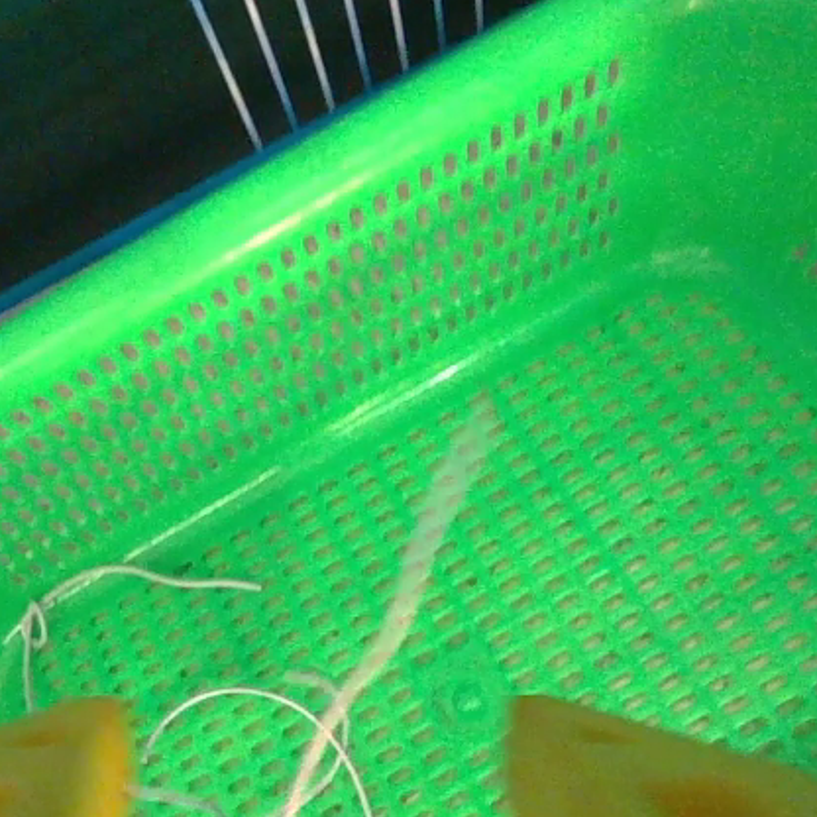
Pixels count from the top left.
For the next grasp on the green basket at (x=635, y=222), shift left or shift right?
right
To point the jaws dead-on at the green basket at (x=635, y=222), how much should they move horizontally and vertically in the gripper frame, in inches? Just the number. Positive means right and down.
[4.2, -1.1]
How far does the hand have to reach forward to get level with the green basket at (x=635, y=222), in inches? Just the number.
7.5
